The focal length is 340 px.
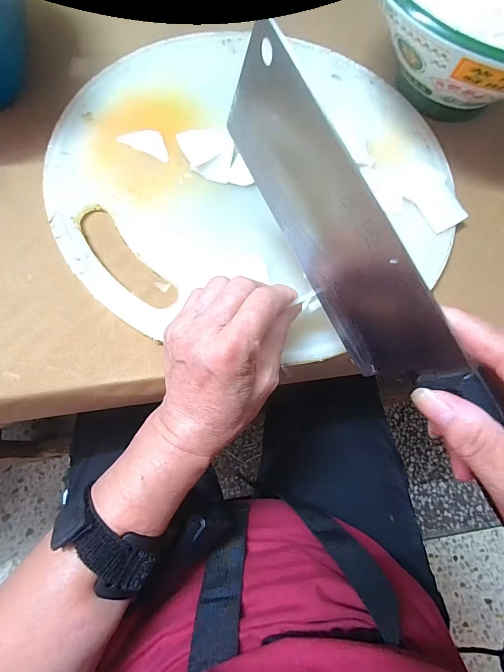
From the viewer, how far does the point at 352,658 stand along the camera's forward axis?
183 millimetres

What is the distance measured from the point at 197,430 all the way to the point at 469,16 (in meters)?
0.364

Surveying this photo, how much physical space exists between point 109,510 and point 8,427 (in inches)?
34.30

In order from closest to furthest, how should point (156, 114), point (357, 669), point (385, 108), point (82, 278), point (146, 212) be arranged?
point (357, 669)
point (82, 278)
point (146, 212)
point (156, 114)
point (385, 108)

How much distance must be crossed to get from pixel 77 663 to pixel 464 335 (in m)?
0.254

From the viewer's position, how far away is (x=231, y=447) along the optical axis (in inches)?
36.46

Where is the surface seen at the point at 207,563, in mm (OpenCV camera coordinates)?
(-34, 172, 261)

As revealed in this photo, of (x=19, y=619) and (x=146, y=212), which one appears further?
(x=146, y=212)

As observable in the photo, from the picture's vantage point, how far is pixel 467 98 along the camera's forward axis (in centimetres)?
31.0

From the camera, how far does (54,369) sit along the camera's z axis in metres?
0.238

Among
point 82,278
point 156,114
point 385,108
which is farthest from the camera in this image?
point 385,108

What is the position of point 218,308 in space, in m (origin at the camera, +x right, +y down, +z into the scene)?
(-0.020, -0.016, 0.200)

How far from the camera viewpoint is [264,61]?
165 millimetres

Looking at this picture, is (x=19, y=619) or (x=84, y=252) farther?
(x=84, y=252)

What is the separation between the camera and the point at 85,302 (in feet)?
0.832

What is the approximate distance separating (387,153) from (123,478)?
34.6 centimetres

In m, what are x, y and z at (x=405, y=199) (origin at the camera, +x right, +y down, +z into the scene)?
(0.135, -0.120, 0.304)

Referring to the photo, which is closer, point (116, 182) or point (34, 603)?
point (34, 603)

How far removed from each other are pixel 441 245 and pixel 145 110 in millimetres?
287

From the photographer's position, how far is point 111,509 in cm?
19.8

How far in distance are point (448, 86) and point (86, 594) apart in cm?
45.7

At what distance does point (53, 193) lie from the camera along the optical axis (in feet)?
0.893

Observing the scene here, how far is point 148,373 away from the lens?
0.244m
